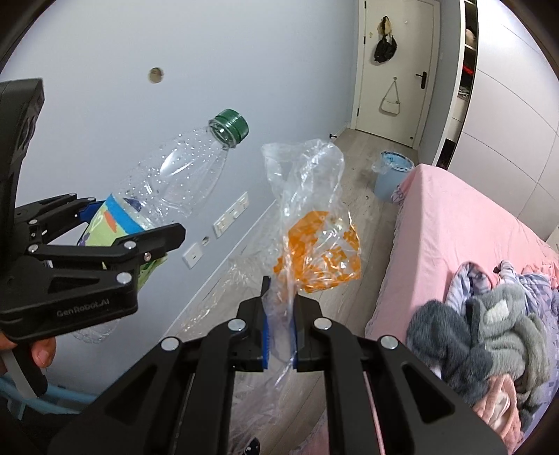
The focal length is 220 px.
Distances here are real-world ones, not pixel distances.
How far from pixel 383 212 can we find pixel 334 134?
1048mm

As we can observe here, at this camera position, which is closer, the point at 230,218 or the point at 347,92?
the point at 230,218

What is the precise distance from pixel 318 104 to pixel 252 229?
1034 mm

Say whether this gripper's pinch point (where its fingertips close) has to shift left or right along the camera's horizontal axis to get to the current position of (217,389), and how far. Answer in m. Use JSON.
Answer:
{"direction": "left", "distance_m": 0.018}

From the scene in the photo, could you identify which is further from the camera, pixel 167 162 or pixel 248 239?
pixel 248 239

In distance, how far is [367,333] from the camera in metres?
0.788

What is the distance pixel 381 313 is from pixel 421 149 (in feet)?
6.512

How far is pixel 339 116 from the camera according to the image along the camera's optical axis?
5.993 feet

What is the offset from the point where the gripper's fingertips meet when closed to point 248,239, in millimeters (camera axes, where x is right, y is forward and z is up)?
(-164, 1114, -1)

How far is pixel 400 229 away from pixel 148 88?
120.2cm

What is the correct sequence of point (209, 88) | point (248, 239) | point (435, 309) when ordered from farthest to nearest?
point (248, 239), point (209, 88), point (435, 309)

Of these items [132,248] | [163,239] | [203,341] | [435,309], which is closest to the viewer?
[203,341]

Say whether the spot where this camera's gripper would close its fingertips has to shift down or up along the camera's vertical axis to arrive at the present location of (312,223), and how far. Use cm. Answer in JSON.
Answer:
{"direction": "up", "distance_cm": 4.1}

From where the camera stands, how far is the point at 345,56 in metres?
1.410

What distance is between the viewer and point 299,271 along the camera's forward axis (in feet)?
0.344

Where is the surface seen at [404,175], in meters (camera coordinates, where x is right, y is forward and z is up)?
(0.849, 1.198, 0.385)

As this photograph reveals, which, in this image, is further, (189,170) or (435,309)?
(435,309)

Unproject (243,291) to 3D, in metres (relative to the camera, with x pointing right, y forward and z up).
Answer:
(-0.167, 1.046, -0.297)

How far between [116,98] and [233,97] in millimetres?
457

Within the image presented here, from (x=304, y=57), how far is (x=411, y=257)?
3.959 feet

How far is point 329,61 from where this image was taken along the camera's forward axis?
120.8 cm

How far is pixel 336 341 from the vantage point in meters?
0.066

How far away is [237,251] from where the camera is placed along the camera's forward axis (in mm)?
1173

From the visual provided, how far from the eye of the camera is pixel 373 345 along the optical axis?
0.068 metres

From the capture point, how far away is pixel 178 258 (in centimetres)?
77.7

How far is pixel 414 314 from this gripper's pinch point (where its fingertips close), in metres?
0.471

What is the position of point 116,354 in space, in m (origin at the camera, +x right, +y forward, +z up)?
(-0.634, 0.561, -0.477)
